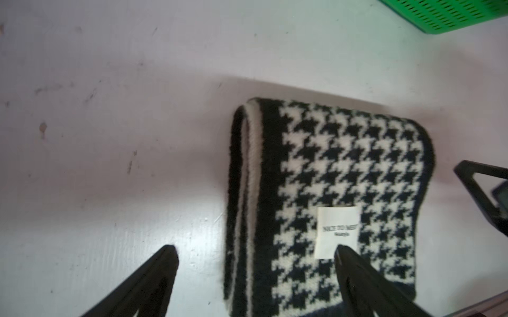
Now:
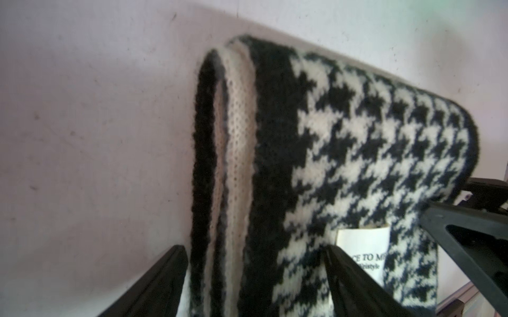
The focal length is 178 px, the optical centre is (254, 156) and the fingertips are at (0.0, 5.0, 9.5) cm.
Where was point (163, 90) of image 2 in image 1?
[214, 123]
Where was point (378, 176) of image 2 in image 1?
[341, 171]
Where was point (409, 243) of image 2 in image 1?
[382, 226]
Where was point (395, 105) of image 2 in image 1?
[351, 127]
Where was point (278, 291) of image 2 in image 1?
[277, 239]
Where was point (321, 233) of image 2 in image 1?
[305, 206]
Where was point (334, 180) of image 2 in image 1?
[308, 170]
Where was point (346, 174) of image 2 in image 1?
[316, 167]
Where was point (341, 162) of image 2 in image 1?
[312, 160]
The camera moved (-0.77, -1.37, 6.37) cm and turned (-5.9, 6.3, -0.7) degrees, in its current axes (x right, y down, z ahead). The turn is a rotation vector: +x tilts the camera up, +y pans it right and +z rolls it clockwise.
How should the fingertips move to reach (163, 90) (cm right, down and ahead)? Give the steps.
Same point in image 1: (214, 123)
Lens distortion: small
Corrected for the turn = (214, 123) rotated by (5.9, -6.3, 0.7) degrees = (192, 102)
Shift in x = 192 - 163 = 29 px
Pixels from centre = 192 - 254 = -62 px
Depth = (focal length * move right - pixels from centre * move ahead) / shift = (178 * (-0.77) - (-62) * 6.37) / 29 = (-137.06 - (-394.94)) / 29 = 257.88 / 29 = 8.9 cm
Right of the camera ≈ -4.5 cm
Down from the camera ≈ -3.1 cm
Offset = (right, down, depth) - fingertips = (-4.5, -3.1, 8.9) - (0.0, 5.0, 9.5) = (-4.5, -8.1, -0.6) cm
Would closing now pinch that exact spot? no
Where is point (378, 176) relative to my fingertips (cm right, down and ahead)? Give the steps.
Same point in image 1: (341, 171)
Lens distortion: small
Corrected for the turn = (341, 171) rotated by (5.9, -6.3, 0.7) degrees = (318, 153)
Shift in x = 318 - 378 = -60 px
Pixels from centre = 318 - 254 = 64 px
Depth = (focal length * move right - pixels from centre * move ahead) / shift = (178 * (-0.77) - 64 * 6.37) / (-60) = (-137.06 - 407.68) / (-60) = -544.74 / (-60) = 9.1 cm
Right of the camera = (x - centre x) * depth / focal length = (378 - 254) * 9.1 / 178 = 6.3 cm
Down from the camera = (y - centre y) * depth / focal length = (176 - 156) * 9.1 / 178 = 1.0 cm
Offset = (right, down, depth) - fingertips = (6.3, 1.0, 9.1) - (0.0, 5.0, 9.5) = (6.3, -4.0, -0.4) cm
Would closing now pinch that exact spot? no
